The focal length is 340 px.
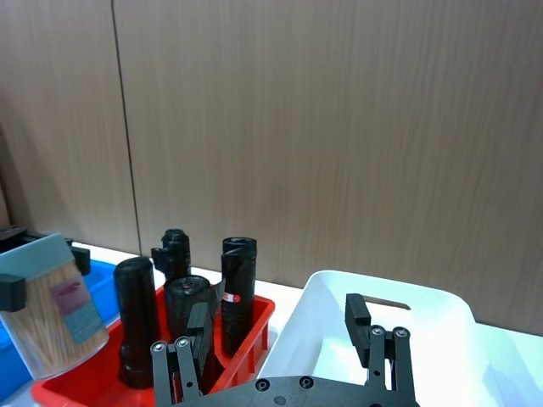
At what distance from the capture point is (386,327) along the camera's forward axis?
461mm

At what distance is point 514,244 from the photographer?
1.626 feet

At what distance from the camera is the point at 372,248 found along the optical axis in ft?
1.879

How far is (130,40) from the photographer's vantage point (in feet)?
2.013

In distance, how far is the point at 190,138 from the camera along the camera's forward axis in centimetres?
63.0

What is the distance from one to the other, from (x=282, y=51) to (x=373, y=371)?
509 mm

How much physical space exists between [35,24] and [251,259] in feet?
2.182

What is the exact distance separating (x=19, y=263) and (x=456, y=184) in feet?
1.736

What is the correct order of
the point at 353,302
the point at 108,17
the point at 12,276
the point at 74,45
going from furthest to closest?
the point at 74,45, the point at 108,17, the point at 12,276, the point at 353,302

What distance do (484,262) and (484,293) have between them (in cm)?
5.5

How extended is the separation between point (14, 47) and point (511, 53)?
904 millimetres

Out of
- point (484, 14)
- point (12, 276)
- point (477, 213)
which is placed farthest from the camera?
point (477, 213)

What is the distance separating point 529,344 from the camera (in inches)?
19.95

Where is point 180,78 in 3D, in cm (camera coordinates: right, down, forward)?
(-16.2, -22.8, 60.3)

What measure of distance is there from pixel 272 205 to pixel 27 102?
60.0 centimetres

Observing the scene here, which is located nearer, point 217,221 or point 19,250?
point 19,250

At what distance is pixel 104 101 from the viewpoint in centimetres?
66.9

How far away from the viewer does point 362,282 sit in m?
0.459

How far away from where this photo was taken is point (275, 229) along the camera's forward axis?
62.5 cm

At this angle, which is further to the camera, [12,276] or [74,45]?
[74,45]

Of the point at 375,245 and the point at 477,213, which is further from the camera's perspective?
the point at 375,245

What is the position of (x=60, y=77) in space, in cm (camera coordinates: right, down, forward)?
(-43.4, -26.3, 68.6)

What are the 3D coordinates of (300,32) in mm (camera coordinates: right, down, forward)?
(48, -265, 512)
